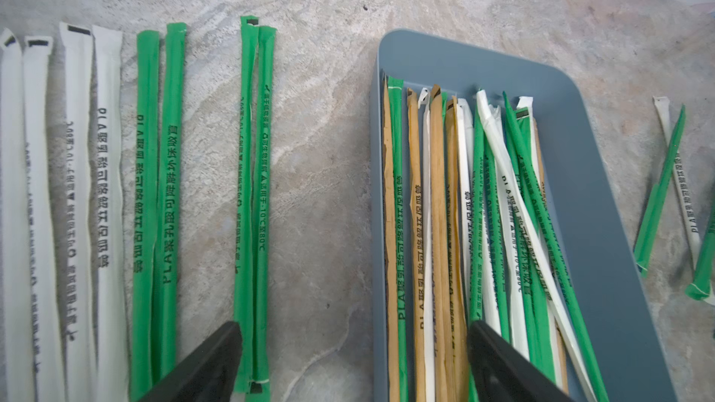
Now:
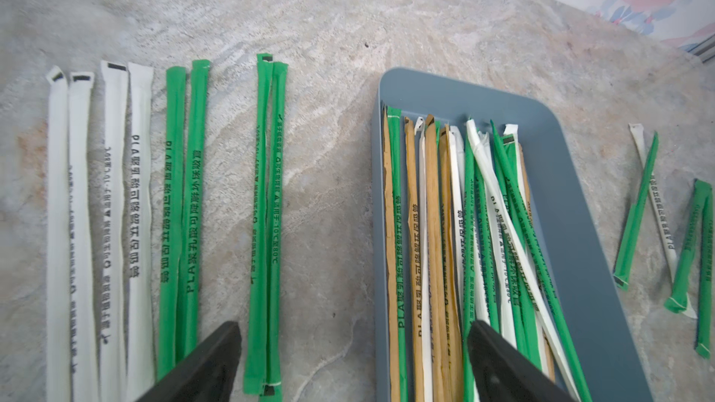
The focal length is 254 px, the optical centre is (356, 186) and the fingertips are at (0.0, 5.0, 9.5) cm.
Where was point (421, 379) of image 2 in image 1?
[422, 374]
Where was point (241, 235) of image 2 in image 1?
[224, 220]
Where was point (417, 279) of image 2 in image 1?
[419, 267]
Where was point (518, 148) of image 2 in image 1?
[533, 123]
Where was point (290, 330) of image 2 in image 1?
[280, 323]
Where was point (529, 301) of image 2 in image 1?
[541, 289]
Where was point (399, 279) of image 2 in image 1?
[399, 267]
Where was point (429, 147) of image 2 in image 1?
[434, 122]
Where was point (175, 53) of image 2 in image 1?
[147, 16]
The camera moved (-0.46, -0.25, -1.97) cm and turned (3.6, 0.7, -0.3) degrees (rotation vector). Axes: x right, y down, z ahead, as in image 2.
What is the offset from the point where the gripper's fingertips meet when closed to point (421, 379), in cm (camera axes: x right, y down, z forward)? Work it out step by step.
In image 1: (422, 374)
Lens distortion: small
Without the rotation = (422, 374) rotated by (-3.6, -0.7, 0.3) degrees = (421, 400)
Shift in y = 400 - 379 = 21 px
Pixels from centre = 400 - 186 = 214 px
Depth = (focal length * move down - pixels from centre * move ahead) / shift = (254 * (-0.25) - 214 * (-1.97)) / 21 = (-63.5 - (-421.58)) / 21 = 358.08 / 21 = 17.1 cm
Right of the camera: about 4.3 cm
Down from the camera: about 12.2 cm
Offset = (right, down, depth) - fingertips = (4.3, 12.2, 17.1) - (0.0, 5.0, 9.5) = (4.3, 7.2, 7.6) cm
Would the fingertips close on that exact spot? no
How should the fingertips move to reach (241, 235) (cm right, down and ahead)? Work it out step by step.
In image 1: (224, 220)
Lens distortion: small
Without the rotation = (224, 220) rotated by (-3.6, -0.7, 0.3) degrees = (218, 236)
Shift in x = 218 - 241 = -23 px
Pixels from centre = 218 - 356 = -138 px
Depth = (focal length * move right - pixels from centre * move ahead) / shift = (254 * (-0.46) - (-138) * (-1.97)) / (-23) = (-116.84 - 271.86) / (-23) = -388.7 / (-23) = 16.9 cm
Right of the camera: about -7.7 cm
Down from the camera: about 3.1 cm
Offset = (right, down, depth) - fingertips = (-7.7, 3.1, 16.9) - (0.0, 5.0, 9.5) = (-7.7, -1.9, 7.4) cm
Would the fingertips close on that exact spot? no
